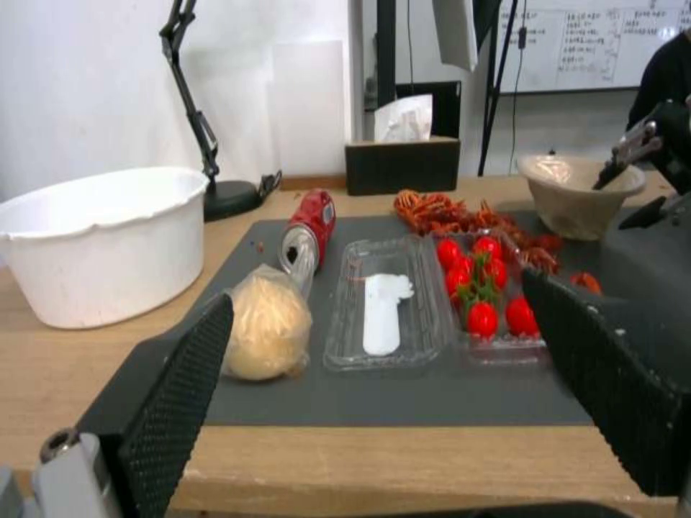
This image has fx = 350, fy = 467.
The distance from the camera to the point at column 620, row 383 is 0.081 meters.
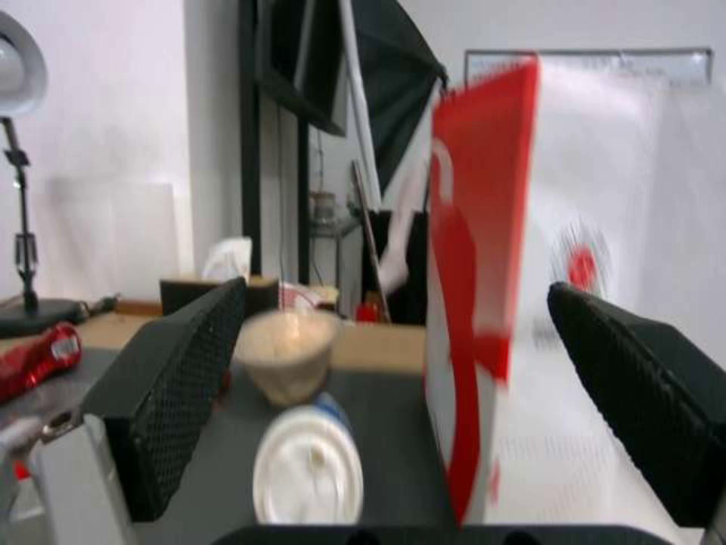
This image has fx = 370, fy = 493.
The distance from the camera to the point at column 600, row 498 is 0.253 meters.
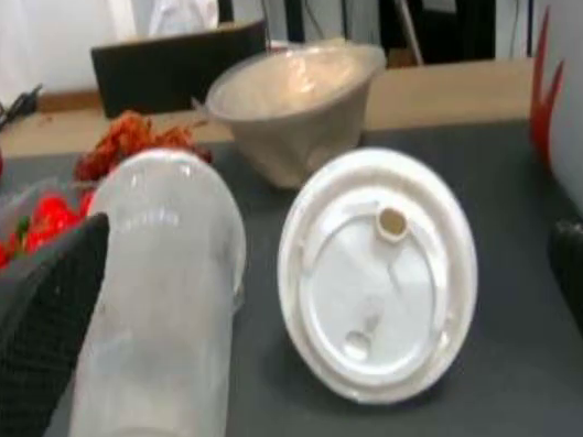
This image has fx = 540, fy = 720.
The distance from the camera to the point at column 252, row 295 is 0.343 meters.
